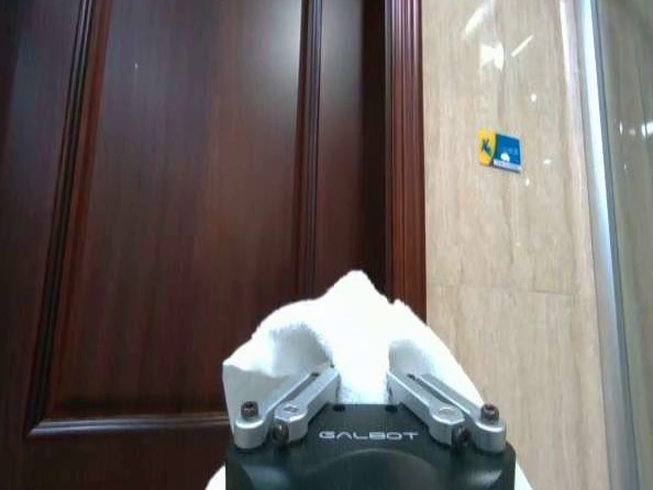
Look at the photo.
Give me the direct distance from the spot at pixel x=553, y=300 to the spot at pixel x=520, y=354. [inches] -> Roughly 5.4 in in a straight line.
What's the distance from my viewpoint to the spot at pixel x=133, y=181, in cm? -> 67.0 cm.
